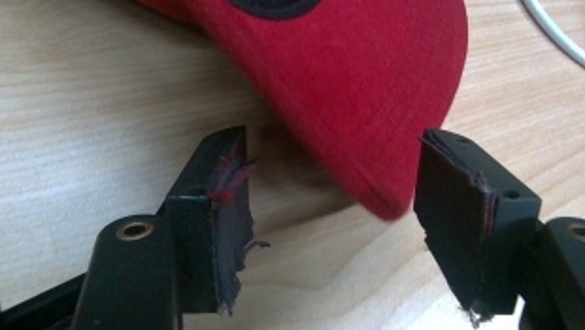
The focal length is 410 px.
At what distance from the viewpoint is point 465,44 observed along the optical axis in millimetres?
194

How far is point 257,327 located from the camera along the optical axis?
13.2 cm

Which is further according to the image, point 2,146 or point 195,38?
point 195,38

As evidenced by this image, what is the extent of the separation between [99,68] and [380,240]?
0.123 meters

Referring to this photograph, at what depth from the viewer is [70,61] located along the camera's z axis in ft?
0.500

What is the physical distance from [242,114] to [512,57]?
14.2 centimetres

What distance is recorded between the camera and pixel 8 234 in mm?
127

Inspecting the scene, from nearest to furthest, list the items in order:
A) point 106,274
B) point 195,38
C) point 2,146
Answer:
1. point 106,274
2. point 2,146
3. point 195,38

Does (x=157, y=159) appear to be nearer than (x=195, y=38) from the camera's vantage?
Yes

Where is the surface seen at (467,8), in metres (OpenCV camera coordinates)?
(0.092, -0.082, 0.210)

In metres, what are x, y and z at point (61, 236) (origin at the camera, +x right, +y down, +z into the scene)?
(-0.073, 0.022, 0.130)

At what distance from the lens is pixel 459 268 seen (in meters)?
0.084

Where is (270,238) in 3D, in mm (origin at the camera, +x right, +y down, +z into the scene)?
(-7, 25, 144)

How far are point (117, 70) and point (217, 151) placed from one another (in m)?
0.087

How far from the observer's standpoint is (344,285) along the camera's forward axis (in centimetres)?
14.3

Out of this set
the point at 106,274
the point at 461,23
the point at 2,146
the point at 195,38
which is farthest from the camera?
the point at 461,23

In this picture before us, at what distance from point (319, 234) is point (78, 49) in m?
0.115

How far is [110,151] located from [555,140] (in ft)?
0.630

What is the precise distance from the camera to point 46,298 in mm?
66

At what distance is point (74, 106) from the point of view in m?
0.146

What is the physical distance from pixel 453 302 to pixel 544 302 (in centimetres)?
8.5

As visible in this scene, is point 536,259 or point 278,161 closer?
point 536,259

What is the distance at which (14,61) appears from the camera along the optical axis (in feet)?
0.484
